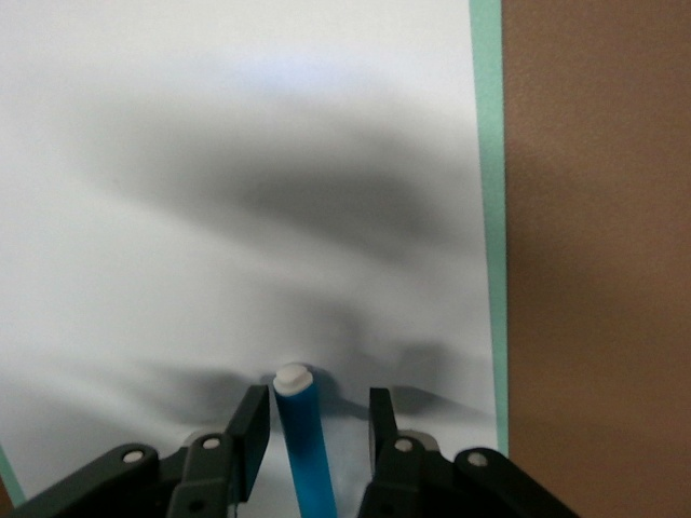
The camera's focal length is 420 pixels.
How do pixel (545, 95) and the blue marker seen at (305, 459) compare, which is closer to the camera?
pixel (545, 95)
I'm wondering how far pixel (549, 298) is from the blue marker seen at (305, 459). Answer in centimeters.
11.0 centimeters
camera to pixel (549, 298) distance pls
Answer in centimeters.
15.6 centimeters
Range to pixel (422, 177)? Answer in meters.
0.144 meters
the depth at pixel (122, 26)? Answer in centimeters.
13.2 centimeters
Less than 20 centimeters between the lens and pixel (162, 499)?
yes
